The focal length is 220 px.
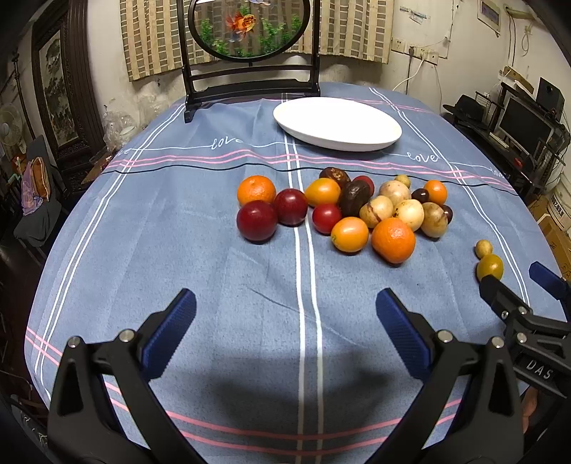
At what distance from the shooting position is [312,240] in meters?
0.23

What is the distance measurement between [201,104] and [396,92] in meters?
0.68

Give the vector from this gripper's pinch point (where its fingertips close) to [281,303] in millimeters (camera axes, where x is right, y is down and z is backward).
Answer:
(-3, 31, -46)

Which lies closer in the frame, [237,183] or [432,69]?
[237,183]

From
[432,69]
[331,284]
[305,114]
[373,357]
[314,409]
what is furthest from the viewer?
[432,69]

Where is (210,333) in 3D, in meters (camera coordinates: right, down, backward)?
(-0.062, 0.089, -0.159)

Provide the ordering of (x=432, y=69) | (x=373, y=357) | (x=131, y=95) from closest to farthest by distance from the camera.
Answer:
(x=373, y=357)
(x=432, y=69)
(x=131, y=95)

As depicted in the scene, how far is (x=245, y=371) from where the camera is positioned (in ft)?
0.45

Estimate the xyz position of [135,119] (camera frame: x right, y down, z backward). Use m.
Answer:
(-0.990, -0.705, -1.071)

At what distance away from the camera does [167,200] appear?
26.7 cm

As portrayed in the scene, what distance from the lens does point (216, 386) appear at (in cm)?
12.8

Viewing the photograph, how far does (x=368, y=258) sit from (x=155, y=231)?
0.24 m

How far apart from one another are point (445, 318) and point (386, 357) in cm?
7.6

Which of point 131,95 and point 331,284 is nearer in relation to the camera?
point 331,284

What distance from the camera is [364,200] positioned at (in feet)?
0.74

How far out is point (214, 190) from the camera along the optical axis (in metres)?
0.28

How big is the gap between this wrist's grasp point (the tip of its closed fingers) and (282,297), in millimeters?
57

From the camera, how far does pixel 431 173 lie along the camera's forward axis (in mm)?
309

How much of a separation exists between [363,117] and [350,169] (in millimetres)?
215

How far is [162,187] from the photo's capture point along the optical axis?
0.28 metres

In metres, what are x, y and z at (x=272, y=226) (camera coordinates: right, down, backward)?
(-0.012, 0.001, -0.215)

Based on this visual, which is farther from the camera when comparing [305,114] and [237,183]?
[305,114]

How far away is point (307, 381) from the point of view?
132mm

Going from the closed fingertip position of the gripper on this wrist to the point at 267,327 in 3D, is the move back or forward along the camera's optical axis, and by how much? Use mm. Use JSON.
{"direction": "forward", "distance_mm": 33}

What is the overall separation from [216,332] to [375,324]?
134 millimetres

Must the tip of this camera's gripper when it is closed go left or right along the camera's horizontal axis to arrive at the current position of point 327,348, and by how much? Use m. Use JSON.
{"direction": "right", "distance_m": 0.033}

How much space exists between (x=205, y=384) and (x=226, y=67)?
50.75 inches
